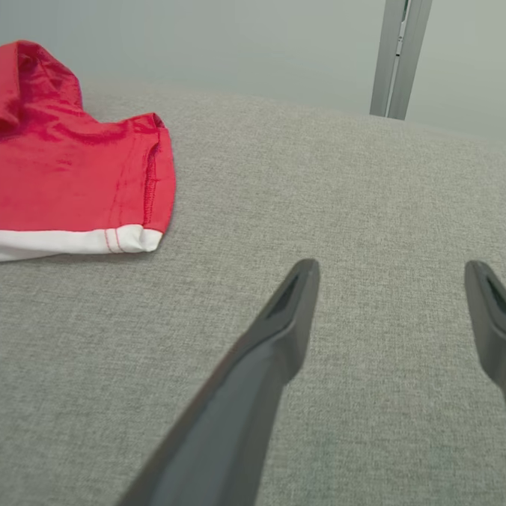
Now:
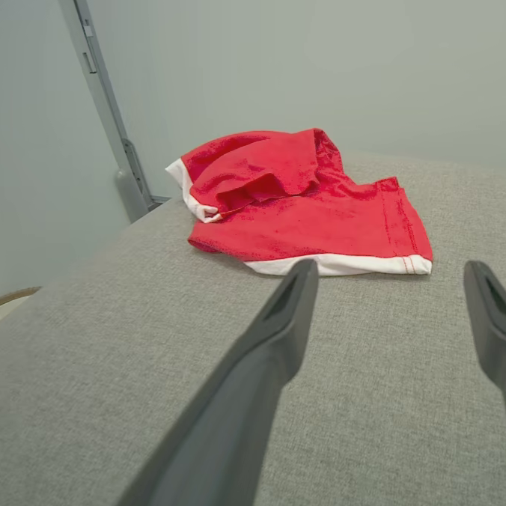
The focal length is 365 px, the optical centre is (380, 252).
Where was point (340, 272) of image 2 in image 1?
[8, 256]
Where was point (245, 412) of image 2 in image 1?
on the gripper
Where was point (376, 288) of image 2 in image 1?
[64, 277]
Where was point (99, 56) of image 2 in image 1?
out of view
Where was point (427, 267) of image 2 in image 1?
[148, 242]
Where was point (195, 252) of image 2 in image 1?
out of view
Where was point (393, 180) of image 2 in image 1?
[150, 118]
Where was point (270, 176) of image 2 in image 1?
out of view
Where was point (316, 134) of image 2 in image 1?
[26, 49]
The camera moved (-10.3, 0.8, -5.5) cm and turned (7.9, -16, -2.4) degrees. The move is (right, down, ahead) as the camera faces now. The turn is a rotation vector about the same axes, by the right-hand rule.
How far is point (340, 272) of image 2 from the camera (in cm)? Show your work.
Match in image 1: (8, 256)
Lens distortion: too large to triangulate
Estimated depth ≈ 27.7 cm
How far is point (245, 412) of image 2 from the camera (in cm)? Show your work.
Match in image 1: it moves with the camera, so can't triangulate
Estimated depth ≈ 6.3 cm
